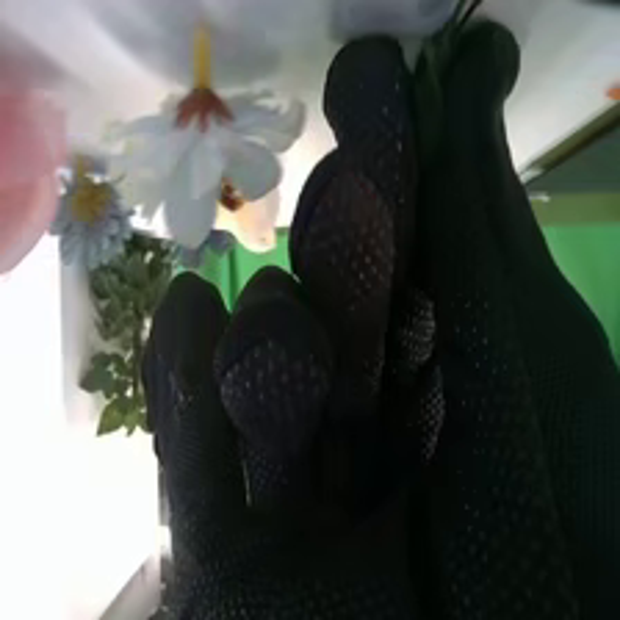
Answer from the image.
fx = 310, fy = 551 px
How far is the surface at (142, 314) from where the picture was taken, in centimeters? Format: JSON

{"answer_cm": 267.9}

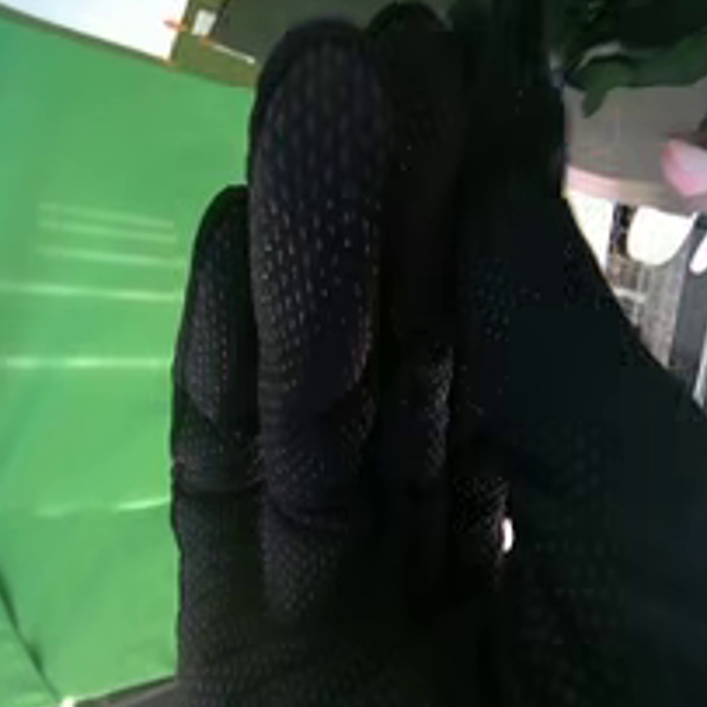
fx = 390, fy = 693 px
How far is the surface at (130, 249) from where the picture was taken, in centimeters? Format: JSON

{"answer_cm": 104.0}

